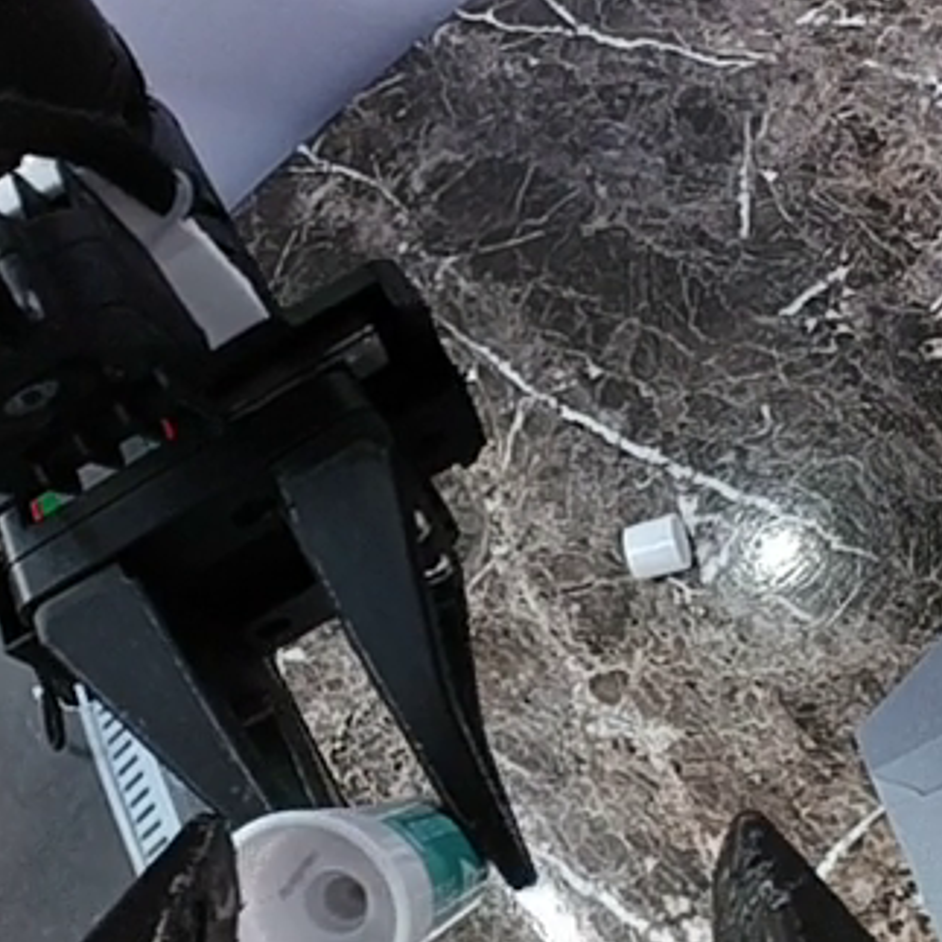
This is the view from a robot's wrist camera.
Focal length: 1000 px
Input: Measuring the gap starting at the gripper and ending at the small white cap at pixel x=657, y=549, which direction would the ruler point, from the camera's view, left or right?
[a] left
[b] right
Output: b
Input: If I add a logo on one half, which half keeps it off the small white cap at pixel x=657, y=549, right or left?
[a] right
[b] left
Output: b
